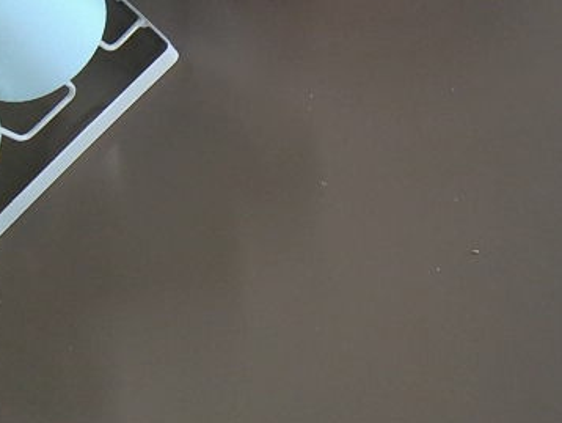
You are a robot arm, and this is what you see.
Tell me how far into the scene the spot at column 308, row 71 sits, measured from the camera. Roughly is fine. 42 cm.
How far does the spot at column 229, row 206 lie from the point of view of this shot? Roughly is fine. 41 cm.
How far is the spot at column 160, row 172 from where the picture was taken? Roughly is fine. 43 cm.
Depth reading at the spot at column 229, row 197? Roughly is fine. 42 cm.
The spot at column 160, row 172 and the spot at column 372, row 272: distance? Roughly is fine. 14 cm.
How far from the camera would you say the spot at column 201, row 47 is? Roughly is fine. 44 cm.
